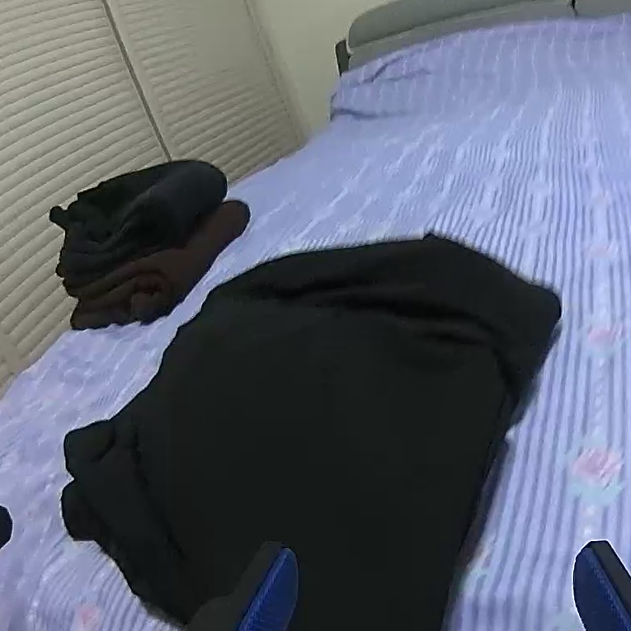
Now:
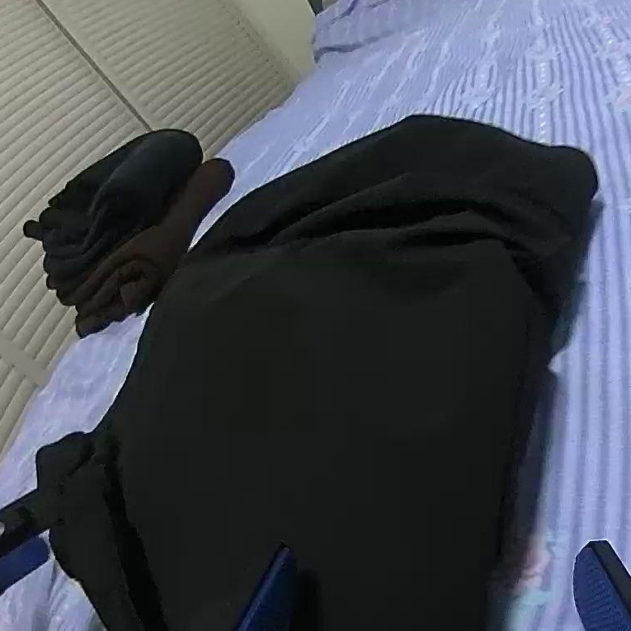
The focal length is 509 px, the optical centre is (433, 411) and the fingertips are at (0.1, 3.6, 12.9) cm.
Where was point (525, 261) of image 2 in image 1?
[504, 365]
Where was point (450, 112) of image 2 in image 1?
[458, 226]
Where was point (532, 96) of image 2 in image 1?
[525, 228]
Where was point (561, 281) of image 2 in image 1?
[523, 381]
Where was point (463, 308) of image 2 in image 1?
[461, 386]
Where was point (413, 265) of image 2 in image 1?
[430, 350]
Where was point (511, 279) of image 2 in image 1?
[494, 375]
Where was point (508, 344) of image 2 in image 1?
[484, 418]
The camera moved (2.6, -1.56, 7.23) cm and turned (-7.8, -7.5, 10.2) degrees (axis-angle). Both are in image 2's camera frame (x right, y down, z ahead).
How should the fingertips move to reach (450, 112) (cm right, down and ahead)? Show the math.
In image 1: (458, 226)
Lens distortion: large, but it mostly cancels out here
Corrected for the turn = (458, 226) rotated by (7.8, 7.5, -10.2) degrees = (487, 133)
Disparity in x = 487 − 450 = 37 px
Pixels from centre = 487 − 433 = 54 px
Depth = (focal length × move right − pixels from centre × move ahead) ÷ disparity = (509 × 2.6 − 54 × 7.23) ÷ 37 = (1323.4 − 390.42) ÷ 37 = 932.98 ÷ 37 = 25.2 cm
Right of the camera ≈ 1.0 cm
Down from the camera ≈ -17.0 cm
From the fingertips = (right, down, depth) − fingertips = (1.0, -17.0, 25.2) − (0.1, 3.6, 12.9) = (0.9, -20.6, 12.3) cm
Is that point where the fingertips would close? no
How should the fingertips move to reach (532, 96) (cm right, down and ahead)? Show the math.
In image 1: (525, 228)
Lens distortion: too large to triangulate
Estimated depth ≈ 21.3 cm
Right of the camera ≈ 4.9 cm
Down from the camera ≈ -15.6 cm
From the fingertips = (right, down, depth) − fingertips = (4.9, -15.6, 21.3) − (0.1, 3.6, 12.9) = (4.8, -19.2, 8.4) cm
Is that point where the fingertips would close? no
